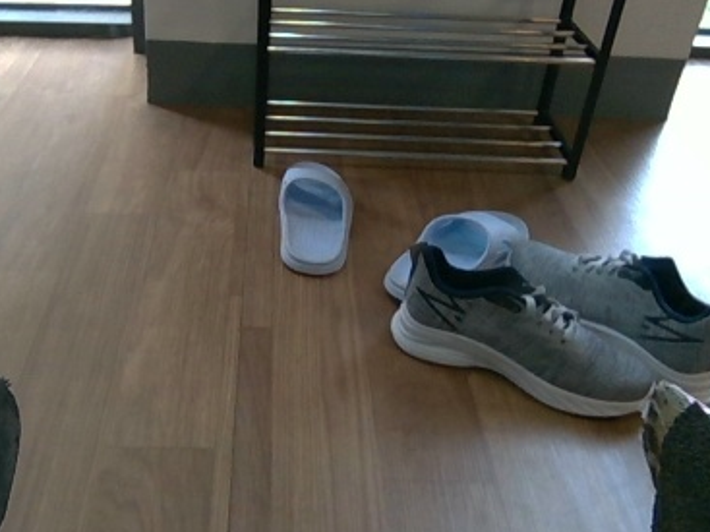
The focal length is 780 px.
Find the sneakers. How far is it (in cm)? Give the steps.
Position in the image: (523, 337)
Edge pixels: (508, 379), (542, 286)
Apparent span = sqrt((542 - 508)^2 + (379 - 286)^2) = 99 px
Real span: about 10.0 cm
Distance from the camera = focal length * real span / apparent span = 780 * 10.0 / 99 = 78.8 cm
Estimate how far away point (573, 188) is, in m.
1.149
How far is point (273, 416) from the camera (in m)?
0.769
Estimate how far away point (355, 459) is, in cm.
72.9
